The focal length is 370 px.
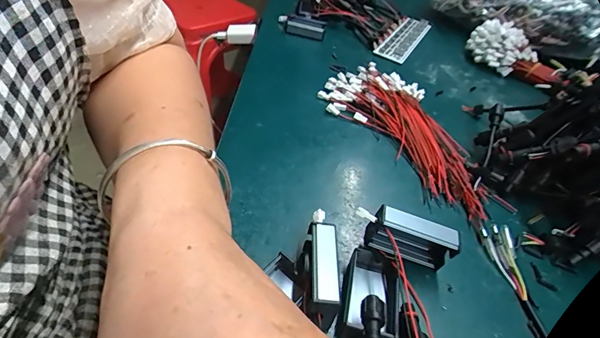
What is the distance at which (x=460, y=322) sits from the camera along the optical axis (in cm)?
21.4

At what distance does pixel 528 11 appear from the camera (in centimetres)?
48.3

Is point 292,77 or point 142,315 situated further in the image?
point 292,77

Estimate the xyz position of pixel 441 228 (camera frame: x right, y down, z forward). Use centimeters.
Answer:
(8.6, 3.6, 22.5)

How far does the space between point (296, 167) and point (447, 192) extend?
122 mm

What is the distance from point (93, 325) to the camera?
20.9 centimetres

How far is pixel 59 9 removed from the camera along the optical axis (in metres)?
0.16

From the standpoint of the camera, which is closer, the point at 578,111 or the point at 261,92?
the point at 578,111

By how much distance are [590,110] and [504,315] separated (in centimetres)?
16.7

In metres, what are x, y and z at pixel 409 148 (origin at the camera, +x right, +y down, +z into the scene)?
(0.097, -0.018, 0.328)

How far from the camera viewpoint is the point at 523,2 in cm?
48.9

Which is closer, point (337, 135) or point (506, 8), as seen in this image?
point (337, 135)

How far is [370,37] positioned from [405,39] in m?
0.05

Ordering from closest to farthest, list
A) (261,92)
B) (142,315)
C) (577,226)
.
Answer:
(142,315) → (577,226) → (261,92)

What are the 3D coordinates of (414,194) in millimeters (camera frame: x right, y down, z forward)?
(90, 20, 289)

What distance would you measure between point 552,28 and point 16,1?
0.54 m

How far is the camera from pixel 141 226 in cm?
13.6

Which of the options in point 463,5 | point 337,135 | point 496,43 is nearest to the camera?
point 337,135

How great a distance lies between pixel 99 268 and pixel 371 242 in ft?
0.58

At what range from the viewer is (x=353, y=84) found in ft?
1.27

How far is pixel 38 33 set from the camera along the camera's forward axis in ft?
0.50

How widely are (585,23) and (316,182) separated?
40.1cm

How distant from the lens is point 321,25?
48.7 centimetres
